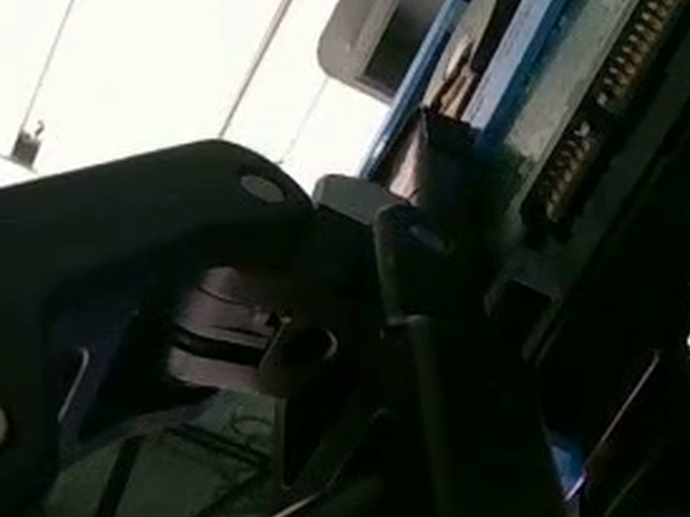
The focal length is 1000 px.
For point <358, 97> and point <91, 369>, how much farther from the camera is the first?
(A) 262 millimeters (B) 154 millimeters
A
If you measured straight from point <477, 150> to point <71, 344> with a ruler, what would you get?
(A) 74 millimeters (B) 119 millimeters (C) 46 millimeters (D) 190 millimeters
A
I need to know if point <81, 288> is closer than 40 millimeters to the camera.
(A) Yes (B) No
B
Point <366, 316> — depth?
(A) 211 millimeters (B) 113 millimeters
B
